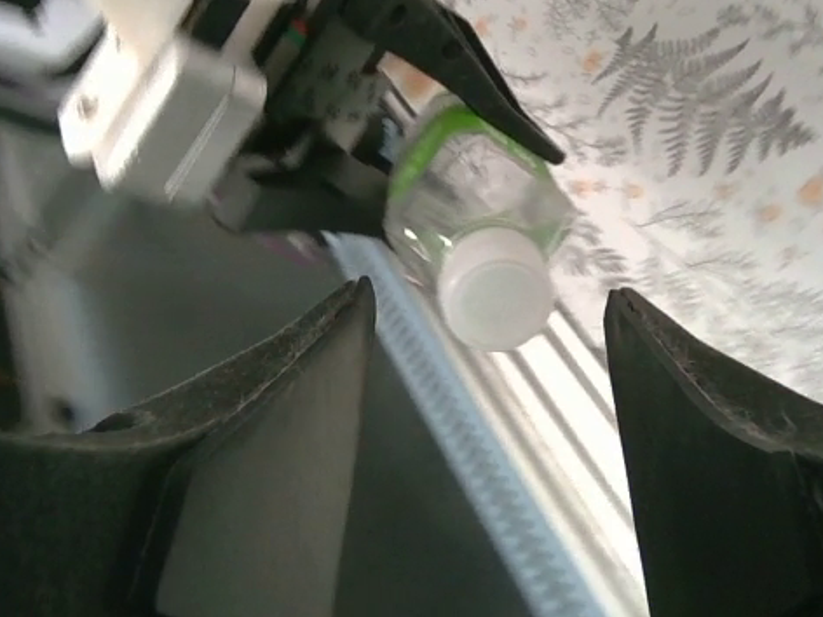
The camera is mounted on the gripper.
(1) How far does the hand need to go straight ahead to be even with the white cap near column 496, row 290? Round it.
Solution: Close to 1 in.
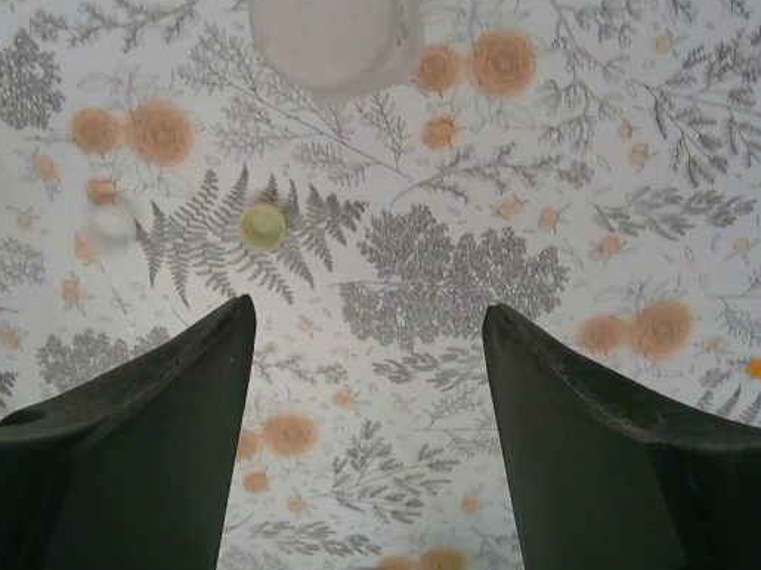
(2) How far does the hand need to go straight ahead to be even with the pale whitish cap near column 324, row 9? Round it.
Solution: Close to 2 in.
